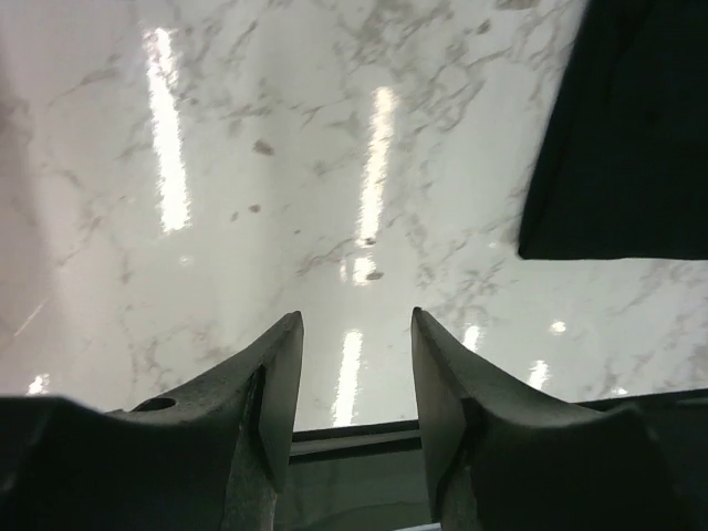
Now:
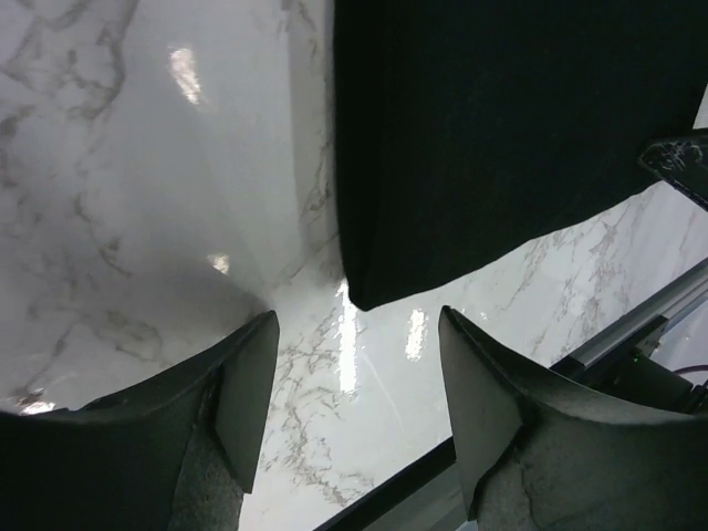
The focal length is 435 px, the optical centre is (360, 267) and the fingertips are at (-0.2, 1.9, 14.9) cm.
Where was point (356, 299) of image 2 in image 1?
[521, 254]
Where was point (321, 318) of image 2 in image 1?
[497, 261]
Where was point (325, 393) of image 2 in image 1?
[482, 312]
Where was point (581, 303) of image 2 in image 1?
[691, 345]
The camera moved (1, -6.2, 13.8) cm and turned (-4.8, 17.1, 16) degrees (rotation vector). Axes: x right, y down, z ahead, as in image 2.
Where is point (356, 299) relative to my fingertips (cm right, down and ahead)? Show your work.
Match in image 1: (521, 254)
Lens distortion: small
Without the rotation = (521, 254) rotated by (4.8, -17.1, -16) degrees = (373, 195)
Disparity in y = 195 − 299 = -104 px
Pixels from centre = 195 − 267 = -72 px
Depth = (focal length × move down − pixels from centre × move ahead) ÷ disparity = (435 × (-6.2) − (-72) × 13.8) ÷ (-104) = (-2697 − (-993.6)) ÷ (-104) = -1703.4 ÷ (-104) = 16.4 cm
Right of the camera = (x − centre x) × depth ÷ focal length = (356 − 360) × 16.4 ÷ 435 = -0.2 cm
Down from the camera = (y − centre y) × depth ÷ focal length = (299 − 267) × 16.4 ÷ 435 = 1.2 cm
Offset = (right, down, depth) − fingertips = (-0.2, 1.2, 16.4) − (-0.2, 1.9, 14.9) = (0.0, -0.7, 1.5) cm
If I closed now, would that point be between the fingertips? maybe
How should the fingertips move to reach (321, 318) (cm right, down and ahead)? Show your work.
Match in image 1: (497, 261)
Lens distortion: small
Without the rotation = (497, 261) rotated by (4.8, -17.1, -16) degrees = (353, 207)
Disparity in y = 207 − 318 = -111 px
Pixels from centre = 207 − 267 = -60 px
Depth = (focal length × move down − pixels from centre × move ahead) ÷ disparity = (435 × (-6.2) − (-60) × 13.8) ÷ (-111) = (-2697 − (-828)) ÷ (-111) = -1869 ÷ (-111) = 16.8 cm
Right of the camera = (x − centre x) × depth ÷ focal length = (321 − 360) × 16.8 ÷ 435 = -1.5 cm
Down from the camera = (y − centre y) × depth ÷ focal length = (318 − 267) × 16.8 ÷ 435 = 2.0 cm
Offset = (right, down, depth) − fingertips = (-1.5, 2.0, 16.8) − (-0.2, 1.9, 14.9) = (-1.3, 0.1, 1.9) cm
If I closed now, would that point be between the fingertips? maybe
